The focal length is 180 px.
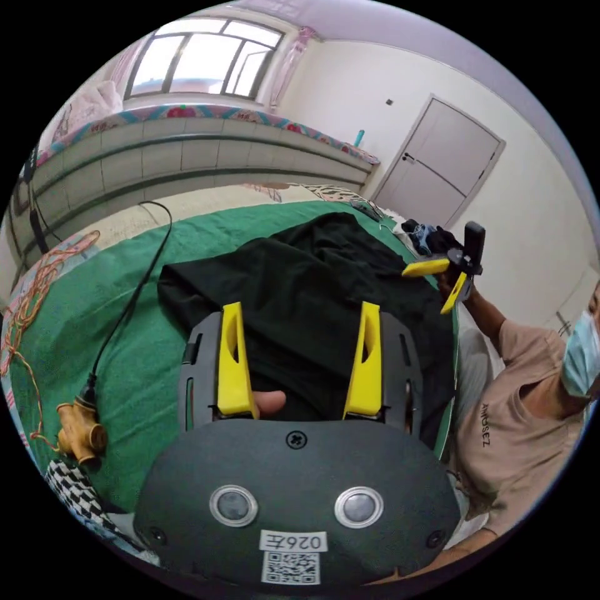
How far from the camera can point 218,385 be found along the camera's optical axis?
0.224 feet

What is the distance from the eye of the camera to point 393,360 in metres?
0.078

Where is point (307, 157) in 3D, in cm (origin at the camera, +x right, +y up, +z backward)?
(2.4, 119.6, -112.7)

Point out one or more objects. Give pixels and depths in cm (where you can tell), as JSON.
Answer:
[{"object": "green sheet", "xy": [94, 324]}, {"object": "black t-shirt", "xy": [314, 282], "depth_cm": 30.3}, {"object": "orange cord", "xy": [37, 294]}, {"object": "brown fitting", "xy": [79, 430]}, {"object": "beige shirt", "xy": [507, 430]}, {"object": "black cable", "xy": [135, 294]}]

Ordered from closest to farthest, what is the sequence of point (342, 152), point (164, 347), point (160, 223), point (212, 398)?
point (212, 398) → point (164, 347) → point (160, 223) → point (342, 152)

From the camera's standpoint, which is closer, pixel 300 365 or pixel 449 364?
pixel 300 365

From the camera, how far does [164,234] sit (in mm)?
262

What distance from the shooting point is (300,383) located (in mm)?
203

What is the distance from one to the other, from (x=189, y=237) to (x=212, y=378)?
0.324 m

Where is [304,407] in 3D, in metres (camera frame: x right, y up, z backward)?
(0.000, -0.121, -0.187)

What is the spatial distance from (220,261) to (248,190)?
0.417 metres

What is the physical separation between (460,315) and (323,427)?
2.686 ft

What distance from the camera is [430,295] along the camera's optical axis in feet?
1.626

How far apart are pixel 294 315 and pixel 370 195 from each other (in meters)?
2.544

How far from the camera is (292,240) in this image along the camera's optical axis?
362 mm

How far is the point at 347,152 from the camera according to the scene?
53.38 inches

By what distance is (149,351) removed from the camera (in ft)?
0.553

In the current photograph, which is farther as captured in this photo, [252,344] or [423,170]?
[423,170]
